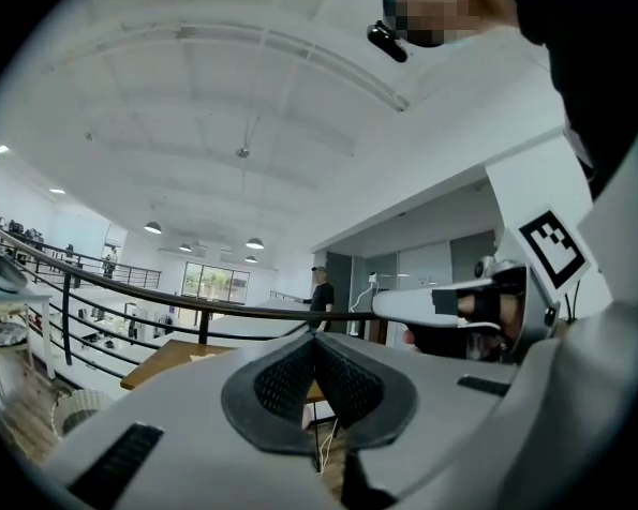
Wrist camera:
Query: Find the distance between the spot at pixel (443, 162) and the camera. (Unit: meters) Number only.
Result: 1.1
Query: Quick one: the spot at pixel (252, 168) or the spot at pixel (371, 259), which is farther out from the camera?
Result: spot at pixel (371, 259)
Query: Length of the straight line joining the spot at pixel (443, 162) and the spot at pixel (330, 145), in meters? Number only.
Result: 1.8
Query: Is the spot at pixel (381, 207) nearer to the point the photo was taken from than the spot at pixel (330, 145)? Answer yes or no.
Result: yes
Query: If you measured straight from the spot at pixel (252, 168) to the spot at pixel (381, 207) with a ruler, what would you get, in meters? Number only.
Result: 2.9
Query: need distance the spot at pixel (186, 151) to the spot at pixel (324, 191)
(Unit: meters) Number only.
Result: 3.2
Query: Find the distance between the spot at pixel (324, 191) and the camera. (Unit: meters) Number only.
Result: 3.4
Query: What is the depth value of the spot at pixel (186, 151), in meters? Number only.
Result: 2.5
